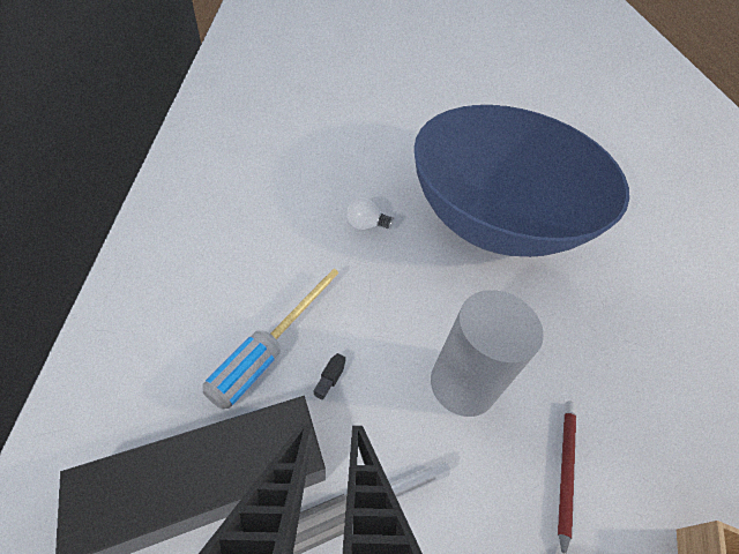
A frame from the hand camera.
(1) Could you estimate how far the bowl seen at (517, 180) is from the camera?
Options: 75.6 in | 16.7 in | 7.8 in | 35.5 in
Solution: 16.7 in
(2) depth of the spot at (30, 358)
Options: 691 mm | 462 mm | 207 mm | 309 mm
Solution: 691 mm
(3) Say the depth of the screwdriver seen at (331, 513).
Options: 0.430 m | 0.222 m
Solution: 0.222 m
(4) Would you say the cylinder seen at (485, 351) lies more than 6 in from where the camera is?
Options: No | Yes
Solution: Yes
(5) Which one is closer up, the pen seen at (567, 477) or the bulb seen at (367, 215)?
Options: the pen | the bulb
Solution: the pen
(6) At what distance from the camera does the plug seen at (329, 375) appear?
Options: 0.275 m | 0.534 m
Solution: 0.275 m
